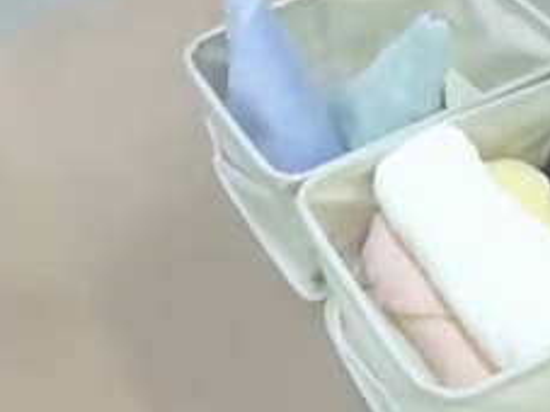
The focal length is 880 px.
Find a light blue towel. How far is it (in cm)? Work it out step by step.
Position in the image: (277, 107)
Edges: (229, 93), (299, 56)
Apparent size = sqrt((299 - 229)^2 + (93 - 56)^2) = 79 px
Actual size: about 6.7 cm
Distance from the camera = focal length * actual size / apparent size = 880 * 6.7 / 79 = 74.6 cm
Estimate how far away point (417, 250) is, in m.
0.605
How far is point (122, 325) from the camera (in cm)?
73.3
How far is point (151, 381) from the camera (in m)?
0.698
